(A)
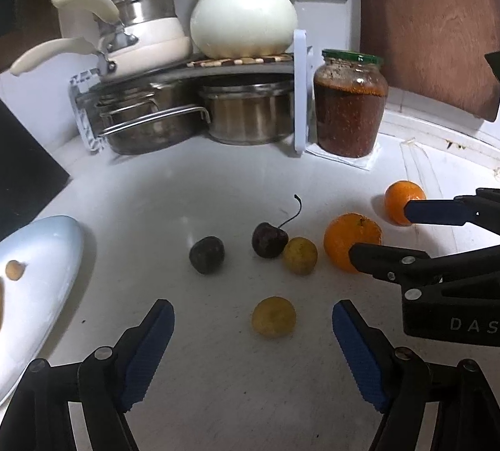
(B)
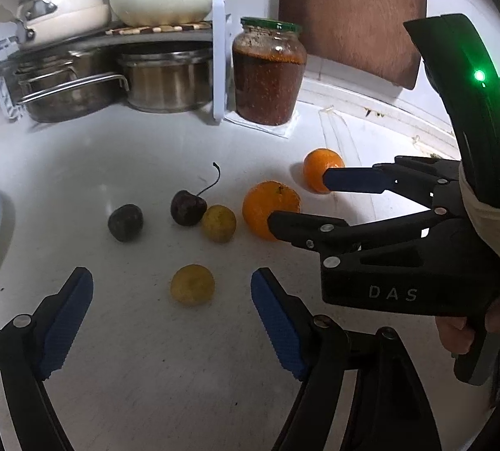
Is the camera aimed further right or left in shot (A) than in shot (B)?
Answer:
Left.
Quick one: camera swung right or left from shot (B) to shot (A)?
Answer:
Left.
